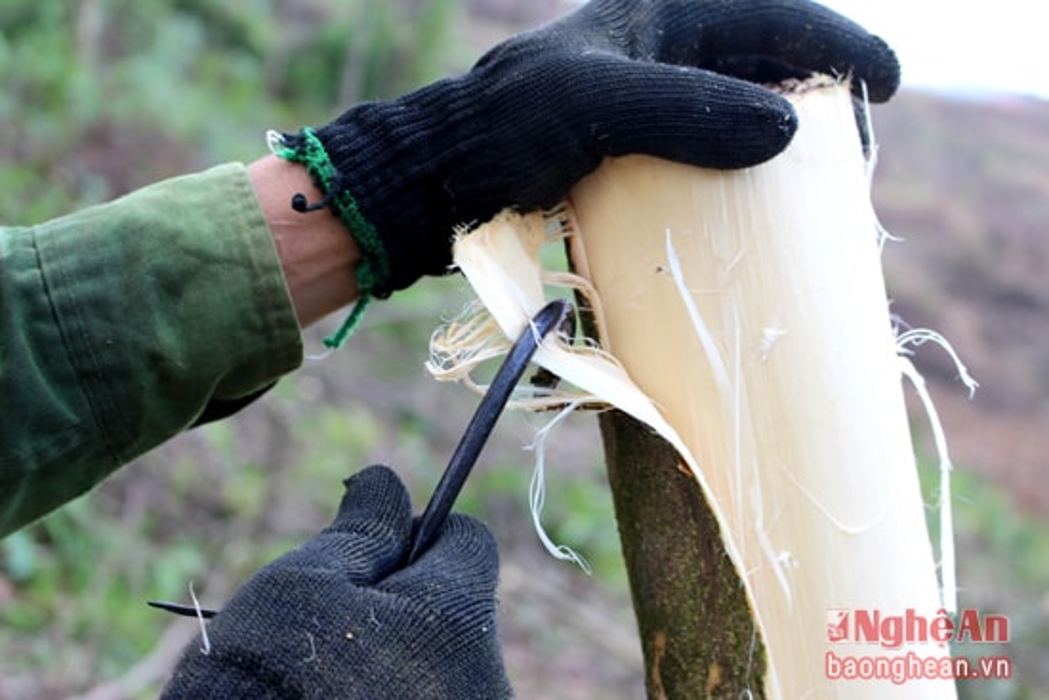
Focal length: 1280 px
> For my depth test, please say which of the black glove cuff and the metal hook tool at 464,445 is the farther object.
black glove cuff
